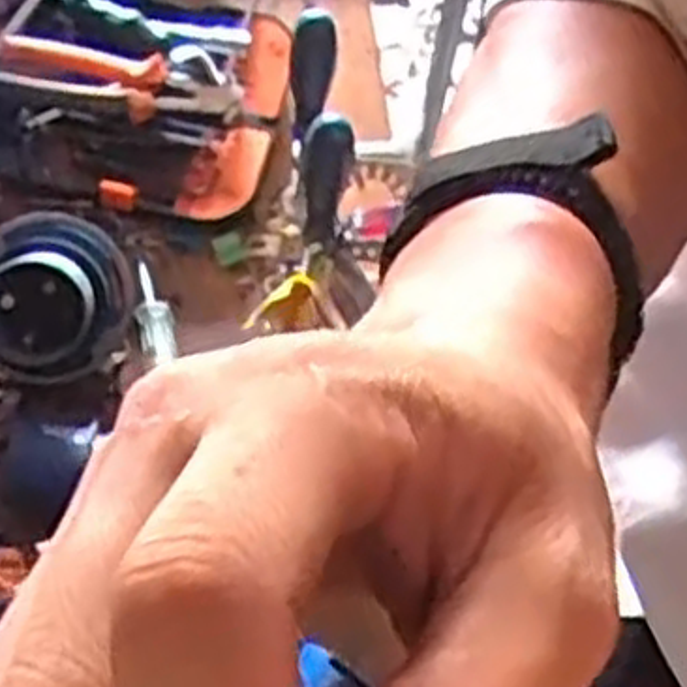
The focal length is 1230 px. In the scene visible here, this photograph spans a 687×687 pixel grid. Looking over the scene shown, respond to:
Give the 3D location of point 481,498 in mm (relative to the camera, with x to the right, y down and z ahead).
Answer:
(19, 22, 178)

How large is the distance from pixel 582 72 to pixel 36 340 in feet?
1.82

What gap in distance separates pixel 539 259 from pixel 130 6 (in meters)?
0.83

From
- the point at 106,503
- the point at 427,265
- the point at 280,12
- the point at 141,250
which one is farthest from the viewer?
the point at 280,12

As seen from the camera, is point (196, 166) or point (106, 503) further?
point (196, 166)

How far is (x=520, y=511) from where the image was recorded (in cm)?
17.9

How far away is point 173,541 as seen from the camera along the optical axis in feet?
0.44

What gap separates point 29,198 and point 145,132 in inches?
4.12

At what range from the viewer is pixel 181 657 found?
129 millimetres

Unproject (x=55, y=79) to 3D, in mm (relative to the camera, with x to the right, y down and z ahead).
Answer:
(-226, -206, 946)

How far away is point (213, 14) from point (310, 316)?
31.0cm

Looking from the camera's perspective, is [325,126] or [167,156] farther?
[167,156]

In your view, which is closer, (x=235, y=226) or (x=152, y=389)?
(x=152, y=389)

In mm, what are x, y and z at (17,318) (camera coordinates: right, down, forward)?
(-214, -17, 805)

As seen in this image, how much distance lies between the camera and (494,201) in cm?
28.8

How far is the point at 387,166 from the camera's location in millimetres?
905

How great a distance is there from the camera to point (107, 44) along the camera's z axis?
3.186 ft

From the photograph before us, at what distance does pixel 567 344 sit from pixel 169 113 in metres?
0.76

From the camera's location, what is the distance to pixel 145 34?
1.01 meters

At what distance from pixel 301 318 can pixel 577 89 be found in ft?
1.69

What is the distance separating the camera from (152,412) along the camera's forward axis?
0.17 meters

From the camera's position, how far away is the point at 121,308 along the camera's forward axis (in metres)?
0.86

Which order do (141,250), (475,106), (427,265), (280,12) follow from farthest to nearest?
(280,12) → (141,250) → (475,106) → (427,265)
